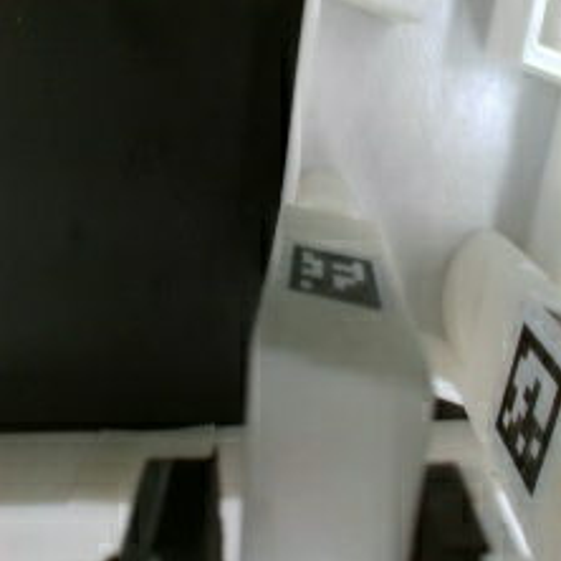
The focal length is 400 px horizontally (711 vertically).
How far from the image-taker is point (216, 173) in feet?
0.516

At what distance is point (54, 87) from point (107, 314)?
5.4 centimetres

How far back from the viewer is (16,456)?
170mm

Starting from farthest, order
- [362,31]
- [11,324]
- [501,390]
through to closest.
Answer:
[11,324], [362,31], [501,390]

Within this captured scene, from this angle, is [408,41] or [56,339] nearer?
[408,41]

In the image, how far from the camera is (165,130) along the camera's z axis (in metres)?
0.155

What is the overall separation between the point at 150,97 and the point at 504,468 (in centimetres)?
13.8

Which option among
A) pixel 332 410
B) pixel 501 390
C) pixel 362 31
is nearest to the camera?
pixel 332 410

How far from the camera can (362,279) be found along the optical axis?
82mm

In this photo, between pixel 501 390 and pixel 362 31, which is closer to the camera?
pixel 501 390

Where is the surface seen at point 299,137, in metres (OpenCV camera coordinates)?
(0.007, -0.031, 0.152)

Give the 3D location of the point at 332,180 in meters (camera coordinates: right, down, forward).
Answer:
(0.020, -0.022, 0.153)

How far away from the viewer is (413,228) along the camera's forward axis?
15.8cm

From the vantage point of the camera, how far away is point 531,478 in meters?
0.100

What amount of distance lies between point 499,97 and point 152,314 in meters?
0.144

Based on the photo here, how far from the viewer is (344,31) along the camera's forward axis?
0.479 ft

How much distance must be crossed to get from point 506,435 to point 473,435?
0.202 feet

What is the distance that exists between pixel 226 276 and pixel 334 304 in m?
0.094

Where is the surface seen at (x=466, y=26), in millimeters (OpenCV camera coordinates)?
(67, -52, 144)

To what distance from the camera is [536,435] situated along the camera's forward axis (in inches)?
3.94

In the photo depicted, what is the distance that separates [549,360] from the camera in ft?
0.326

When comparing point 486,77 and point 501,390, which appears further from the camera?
point 486,77

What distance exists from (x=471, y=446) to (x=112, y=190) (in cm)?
15.7
